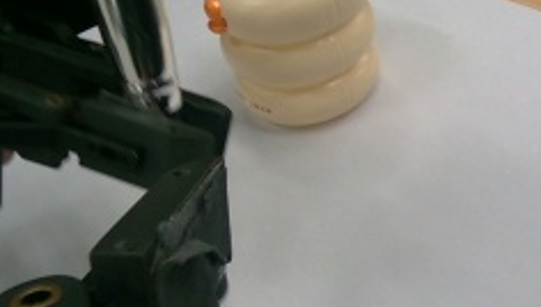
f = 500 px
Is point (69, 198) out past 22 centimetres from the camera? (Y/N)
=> Y
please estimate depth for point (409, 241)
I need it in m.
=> Around 0.258 metres.
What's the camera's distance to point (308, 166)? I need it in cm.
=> Approximately 31.7 centimetres.
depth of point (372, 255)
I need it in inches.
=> 10.2 inches or so.
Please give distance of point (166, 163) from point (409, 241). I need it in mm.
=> Close to 152 millimetres.
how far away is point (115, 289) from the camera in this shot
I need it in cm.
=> About 7.1 centimetres from the camera.
